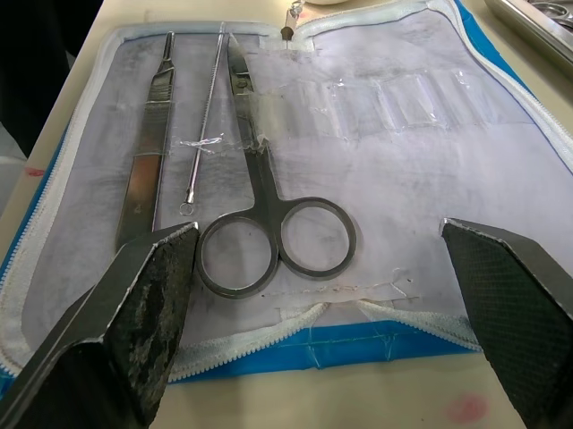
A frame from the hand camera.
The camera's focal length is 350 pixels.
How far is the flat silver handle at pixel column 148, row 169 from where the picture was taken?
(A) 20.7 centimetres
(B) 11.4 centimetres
B
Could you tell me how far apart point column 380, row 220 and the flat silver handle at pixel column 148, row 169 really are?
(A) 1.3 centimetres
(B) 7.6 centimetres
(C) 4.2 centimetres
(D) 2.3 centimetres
B
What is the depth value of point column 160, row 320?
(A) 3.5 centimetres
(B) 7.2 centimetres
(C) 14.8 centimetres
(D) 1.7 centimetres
B
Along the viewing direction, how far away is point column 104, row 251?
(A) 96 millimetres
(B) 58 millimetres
A
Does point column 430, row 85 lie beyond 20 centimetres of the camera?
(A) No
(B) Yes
A
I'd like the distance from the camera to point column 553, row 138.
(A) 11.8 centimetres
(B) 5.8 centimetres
A
